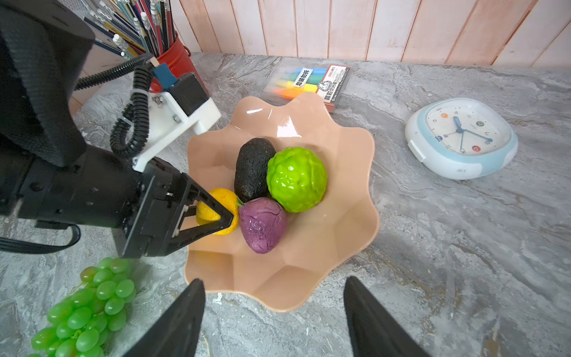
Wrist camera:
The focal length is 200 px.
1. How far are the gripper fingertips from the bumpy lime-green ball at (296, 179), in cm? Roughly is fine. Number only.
13
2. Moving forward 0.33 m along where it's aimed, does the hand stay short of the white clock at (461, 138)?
no
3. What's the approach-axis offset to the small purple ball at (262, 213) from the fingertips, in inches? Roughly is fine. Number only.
5
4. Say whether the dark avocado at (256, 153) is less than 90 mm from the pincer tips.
no
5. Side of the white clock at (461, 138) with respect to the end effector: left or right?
right
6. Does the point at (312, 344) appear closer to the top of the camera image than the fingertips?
no
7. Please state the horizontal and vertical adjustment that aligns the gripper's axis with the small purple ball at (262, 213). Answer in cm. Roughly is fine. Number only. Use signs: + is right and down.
-1, +5
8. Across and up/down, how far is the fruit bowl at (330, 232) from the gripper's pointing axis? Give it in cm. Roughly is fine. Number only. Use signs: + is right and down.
+7, +7
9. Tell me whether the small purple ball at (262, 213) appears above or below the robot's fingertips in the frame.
above
